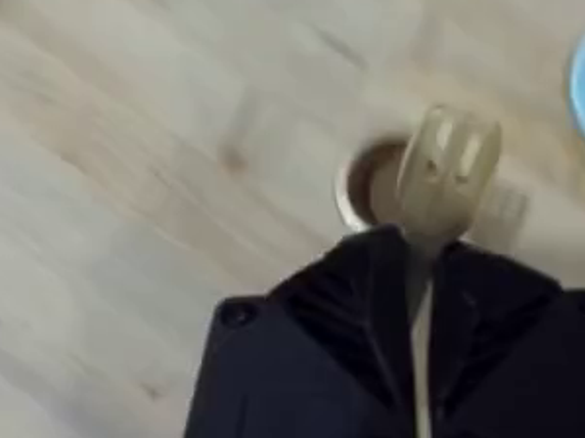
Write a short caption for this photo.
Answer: Gripper holding a fork over a wooden surface
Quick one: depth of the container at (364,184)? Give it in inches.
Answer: ~13.7 inches.
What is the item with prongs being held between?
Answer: The black gripper's jaws
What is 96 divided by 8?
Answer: 12
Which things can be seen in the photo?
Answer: A pale fork, a black gripper, a small round cup-like object, part of a light blue object and a wooden surface.
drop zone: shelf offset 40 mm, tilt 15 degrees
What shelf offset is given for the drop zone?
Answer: The shelf offset given is 40 mm.
